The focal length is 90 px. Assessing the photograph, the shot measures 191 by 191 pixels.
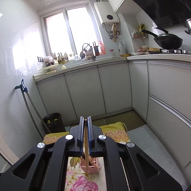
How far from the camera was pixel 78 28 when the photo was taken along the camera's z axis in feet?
4.603

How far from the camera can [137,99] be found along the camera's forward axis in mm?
1065

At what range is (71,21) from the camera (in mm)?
1328

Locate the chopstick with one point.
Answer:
[86,146]

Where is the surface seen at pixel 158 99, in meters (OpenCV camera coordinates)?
(0.551, 0.034, 0.644)

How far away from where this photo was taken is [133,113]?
121.8cm

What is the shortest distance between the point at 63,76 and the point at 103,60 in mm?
499

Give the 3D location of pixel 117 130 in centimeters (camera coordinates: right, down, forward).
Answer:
(15.6, 24.0, 57.5)

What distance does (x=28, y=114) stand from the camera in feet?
2.345

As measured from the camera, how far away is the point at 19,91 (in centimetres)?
62.6

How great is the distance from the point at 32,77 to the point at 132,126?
1372mm

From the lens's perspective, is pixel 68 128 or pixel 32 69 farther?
pixel 68 128

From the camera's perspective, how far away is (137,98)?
1.061 metres

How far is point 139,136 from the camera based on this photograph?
822 mm

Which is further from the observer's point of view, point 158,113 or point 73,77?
point 73,77

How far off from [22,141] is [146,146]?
1.128 meters

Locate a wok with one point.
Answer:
[168,41]

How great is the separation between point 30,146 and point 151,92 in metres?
1.243

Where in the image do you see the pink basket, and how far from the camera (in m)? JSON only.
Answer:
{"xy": [93, 167], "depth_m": 0.290}

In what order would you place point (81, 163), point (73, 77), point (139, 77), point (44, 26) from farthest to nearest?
point (44, 26) > point (73, 77) > point (139, 77) > point (81, 163)
